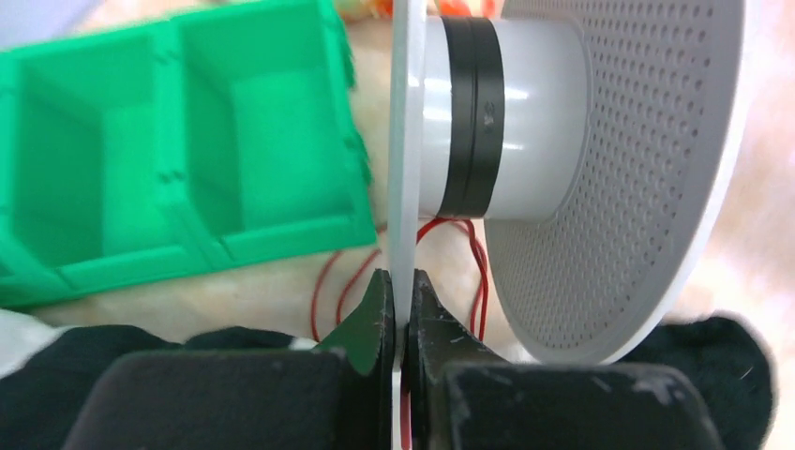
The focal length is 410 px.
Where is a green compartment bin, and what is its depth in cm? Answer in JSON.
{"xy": [183, 155], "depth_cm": 25.9}
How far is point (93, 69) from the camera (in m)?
0.306
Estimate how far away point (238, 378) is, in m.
0.033
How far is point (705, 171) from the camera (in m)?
0.090
